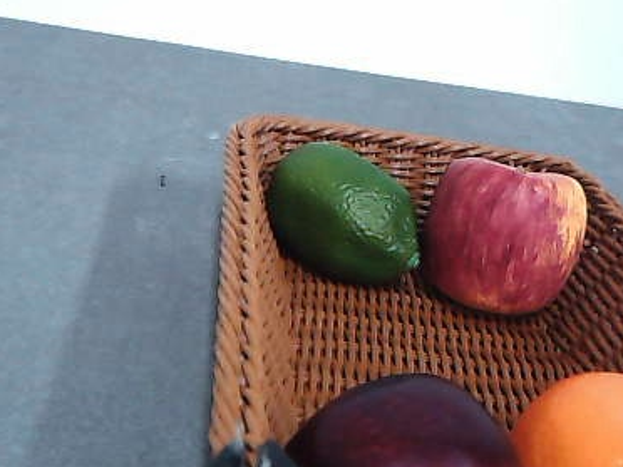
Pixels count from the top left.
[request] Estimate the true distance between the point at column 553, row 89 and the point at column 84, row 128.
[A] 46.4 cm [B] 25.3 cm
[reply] [A]
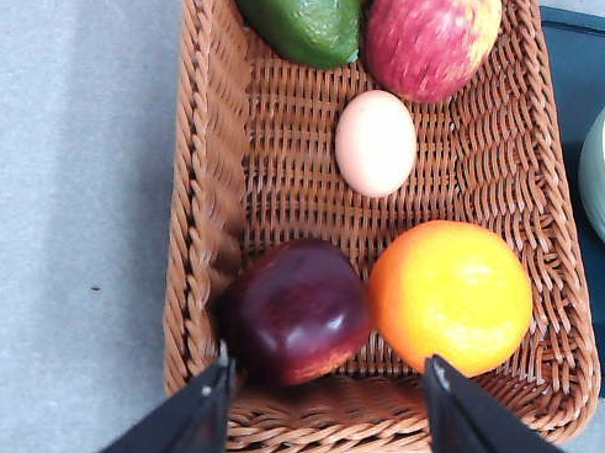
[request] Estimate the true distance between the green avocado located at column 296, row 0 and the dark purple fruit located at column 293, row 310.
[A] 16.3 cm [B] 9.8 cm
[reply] [A]
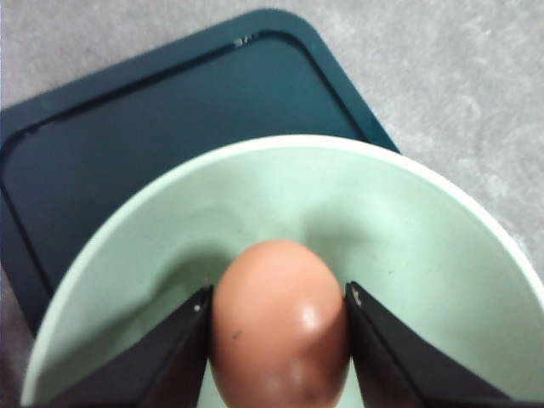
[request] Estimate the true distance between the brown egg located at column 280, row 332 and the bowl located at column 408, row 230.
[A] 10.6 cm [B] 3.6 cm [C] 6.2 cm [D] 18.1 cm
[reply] [C]
